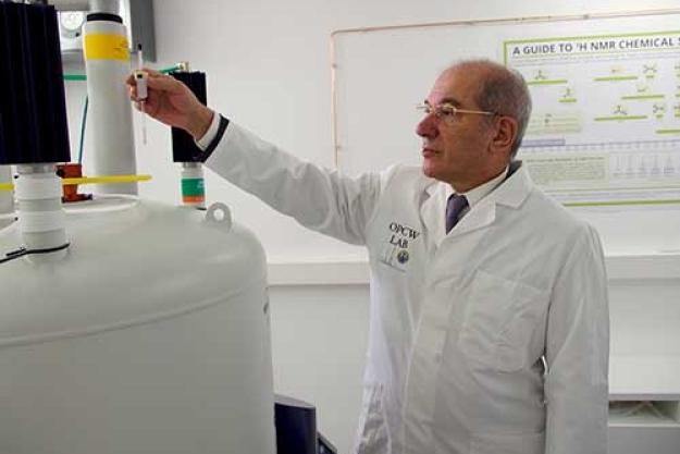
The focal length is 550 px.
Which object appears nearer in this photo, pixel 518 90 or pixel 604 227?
pixel 518 90

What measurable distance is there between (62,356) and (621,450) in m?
1.75

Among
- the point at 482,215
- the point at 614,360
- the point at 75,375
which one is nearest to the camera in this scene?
the point at 75,375

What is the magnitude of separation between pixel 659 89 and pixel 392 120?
92cm

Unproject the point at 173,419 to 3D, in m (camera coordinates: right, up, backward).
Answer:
(-0.19, -0.22, -0.64)

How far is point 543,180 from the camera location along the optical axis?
6.49 feet

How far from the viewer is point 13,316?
544mm

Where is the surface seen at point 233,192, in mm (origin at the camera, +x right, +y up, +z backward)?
(-406, 133, -2113)

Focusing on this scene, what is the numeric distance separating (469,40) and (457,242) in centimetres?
108

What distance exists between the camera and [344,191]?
4.29 feet

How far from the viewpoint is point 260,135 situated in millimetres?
2061

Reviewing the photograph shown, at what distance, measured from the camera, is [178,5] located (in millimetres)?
2031

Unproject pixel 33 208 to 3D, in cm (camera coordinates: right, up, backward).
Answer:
(-32, 2, -57)

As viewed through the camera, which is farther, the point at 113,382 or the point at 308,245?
the point at 308,245

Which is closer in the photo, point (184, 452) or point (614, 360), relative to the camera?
point (184, 452)

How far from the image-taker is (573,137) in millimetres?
1950

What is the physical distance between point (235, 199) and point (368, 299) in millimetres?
630

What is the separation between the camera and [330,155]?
6.72 ft

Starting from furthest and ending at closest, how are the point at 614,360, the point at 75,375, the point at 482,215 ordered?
the point at 614,360 → the point at 482,215 → the point at 75,375

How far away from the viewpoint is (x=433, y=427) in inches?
44.9

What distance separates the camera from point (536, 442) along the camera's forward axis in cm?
116

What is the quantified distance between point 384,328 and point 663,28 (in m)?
1.49

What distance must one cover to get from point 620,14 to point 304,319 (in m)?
1.55
